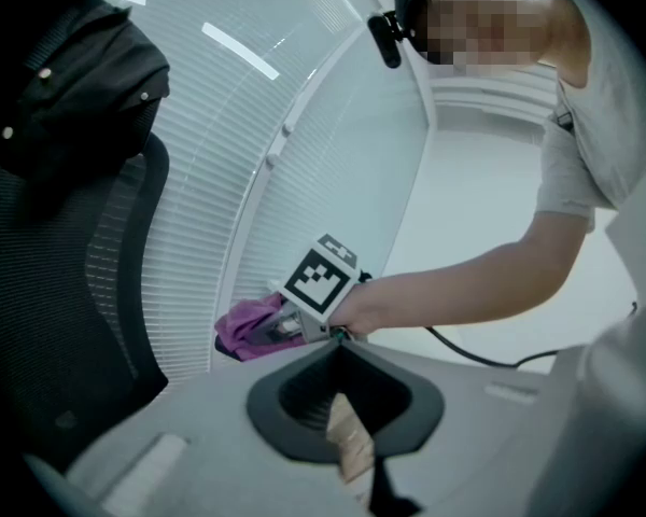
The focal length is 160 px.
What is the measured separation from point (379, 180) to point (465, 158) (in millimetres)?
1213

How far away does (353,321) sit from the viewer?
0.178 m

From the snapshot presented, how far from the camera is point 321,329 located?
0.175 m

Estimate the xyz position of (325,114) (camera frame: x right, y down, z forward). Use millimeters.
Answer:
(4, -531, 487)

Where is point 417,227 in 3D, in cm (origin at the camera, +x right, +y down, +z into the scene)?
(80.0, -26.6, 125.0)

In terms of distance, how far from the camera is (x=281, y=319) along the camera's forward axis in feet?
0.661

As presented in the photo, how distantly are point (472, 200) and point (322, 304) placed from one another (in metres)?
1.642

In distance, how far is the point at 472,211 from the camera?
1.031 m

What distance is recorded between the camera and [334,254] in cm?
16.2

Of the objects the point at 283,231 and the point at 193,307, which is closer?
the point at 193,307

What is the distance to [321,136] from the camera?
0.514 m

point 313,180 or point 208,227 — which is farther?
point 313,180

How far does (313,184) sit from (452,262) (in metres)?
1.194

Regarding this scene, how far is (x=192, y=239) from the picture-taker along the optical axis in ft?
1.160

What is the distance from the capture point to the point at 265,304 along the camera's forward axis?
9.38 inches

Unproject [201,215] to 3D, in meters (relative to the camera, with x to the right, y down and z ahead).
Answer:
(-0.308, -0.109, 0.356)

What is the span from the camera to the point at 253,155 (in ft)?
1.289

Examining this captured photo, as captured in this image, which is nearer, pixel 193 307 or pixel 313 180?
pixel 193 307

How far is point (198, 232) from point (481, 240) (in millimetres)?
1682

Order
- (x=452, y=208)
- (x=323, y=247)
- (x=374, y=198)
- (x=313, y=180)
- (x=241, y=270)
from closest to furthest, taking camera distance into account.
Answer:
(x=323, y=247) → (x=241, y=270) → (x=313, y=180) → (x=374, y=198) → (x=452, y=208)

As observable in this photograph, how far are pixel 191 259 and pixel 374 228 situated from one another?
0.918 metres

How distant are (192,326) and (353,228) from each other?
2.571 ft

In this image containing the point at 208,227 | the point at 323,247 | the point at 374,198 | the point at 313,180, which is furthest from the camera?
the point at 374,198
